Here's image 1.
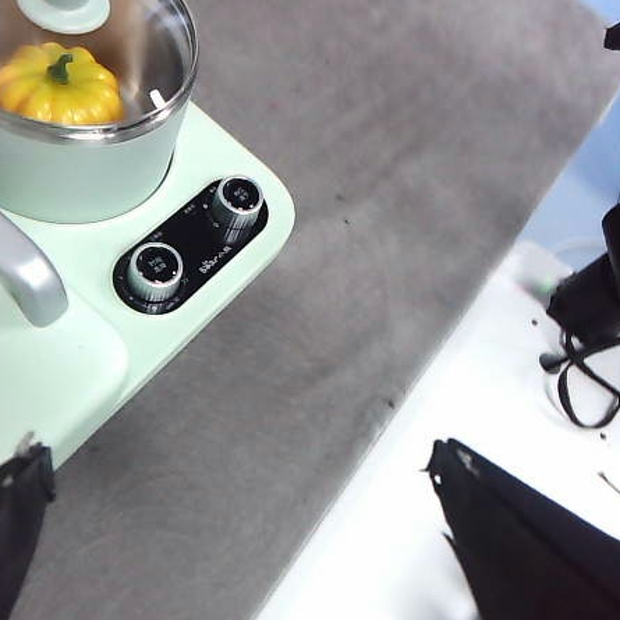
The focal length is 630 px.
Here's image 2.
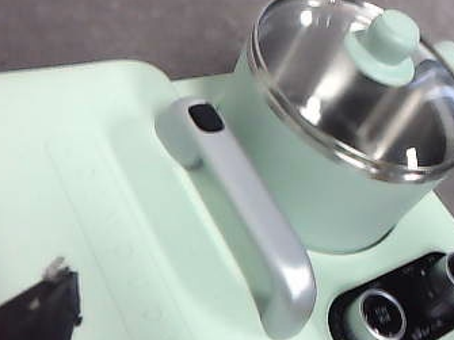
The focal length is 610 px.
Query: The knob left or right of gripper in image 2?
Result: right
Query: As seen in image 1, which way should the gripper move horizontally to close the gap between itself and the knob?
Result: left
